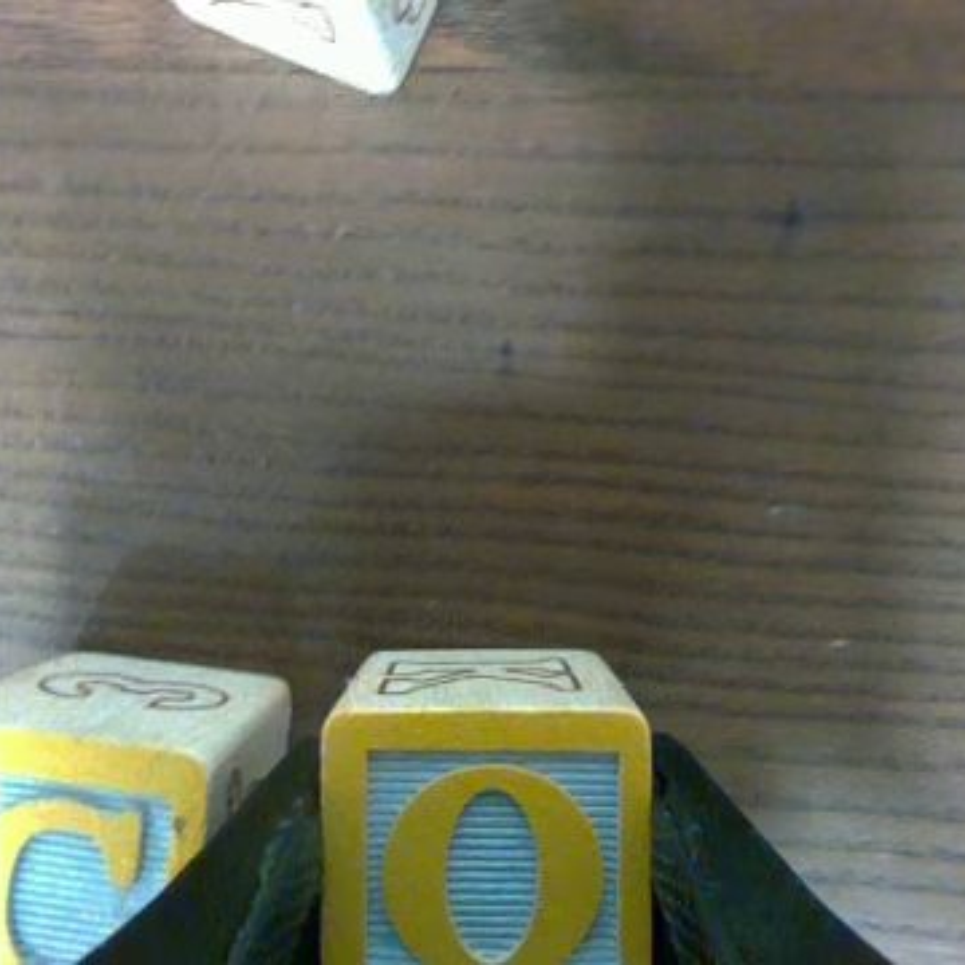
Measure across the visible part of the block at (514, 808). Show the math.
Actual size ≈ 2.8 cm
Opposite edges: (323, 808), (650, 808)
Size in the image = 650 - 323 = 327 px
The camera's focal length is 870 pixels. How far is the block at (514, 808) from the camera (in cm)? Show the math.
Depth = focal length × actual size / size in the image = 870 × 2.8 / 327 = 7.4 cm
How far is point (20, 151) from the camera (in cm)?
11.0
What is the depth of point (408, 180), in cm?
10.8
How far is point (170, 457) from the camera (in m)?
0.110
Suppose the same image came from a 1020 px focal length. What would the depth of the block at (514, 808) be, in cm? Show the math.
Depth = focal length × actual size / size in the image = 1020 × 2.8 / 327 = 8.7 cm
